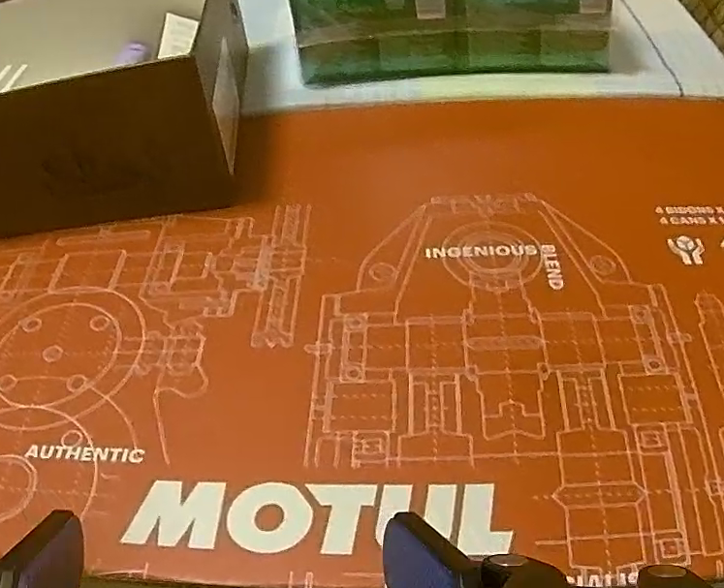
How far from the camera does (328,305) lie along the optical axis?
0.415 meters

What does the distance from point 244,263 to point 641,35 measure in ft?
1.491

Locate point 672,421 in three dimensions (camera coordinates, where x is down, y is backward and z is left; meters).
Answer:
(0.060, -0.335, -0.157)

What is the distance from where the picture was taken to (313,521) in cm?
31.4

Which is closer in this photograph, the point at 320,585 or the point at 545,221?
the point at 320,585

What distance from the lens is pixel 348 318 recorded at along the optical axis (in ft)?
1.332

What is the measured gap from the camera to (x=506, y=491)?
31.8cm

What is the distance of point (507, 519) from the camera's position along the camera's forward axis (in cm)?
30.8

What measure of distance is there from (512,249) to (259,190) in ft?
0.597

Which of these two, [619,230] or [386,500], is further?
[619,230]

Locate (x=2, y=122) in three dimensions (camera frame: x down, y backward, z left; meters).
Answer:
(-0.117, -0.424, 0.230)

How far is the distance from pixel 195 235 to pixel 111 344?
0.332 ft

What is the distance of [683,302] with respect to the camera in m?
0.392

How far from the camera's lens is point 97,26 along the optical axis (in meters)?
0.624

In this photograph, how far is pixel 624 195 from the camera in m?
0.466

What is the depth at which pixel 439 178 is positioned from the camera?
49.4 cm

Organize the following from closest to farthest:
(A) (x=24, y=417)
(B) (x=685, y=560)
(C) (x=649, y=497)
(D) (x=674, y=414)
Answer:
(B) (x=685, y=560) < (C) (x=649, y=497) < (D) (x=674, y=414) < (A) (x=24, y=417)

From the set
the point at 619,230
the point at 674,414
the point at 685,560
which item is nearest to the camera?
the point at 685,560

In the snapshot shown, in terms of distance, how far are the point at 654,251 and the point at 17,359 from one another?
1.297 feet

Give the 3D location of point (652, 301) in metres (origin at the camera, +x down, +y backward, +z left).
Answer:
(0.002, -0.395, -0.168)

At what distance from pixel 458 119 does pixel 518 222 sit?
13.1cm

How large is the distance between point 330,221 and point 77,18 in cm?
35.5
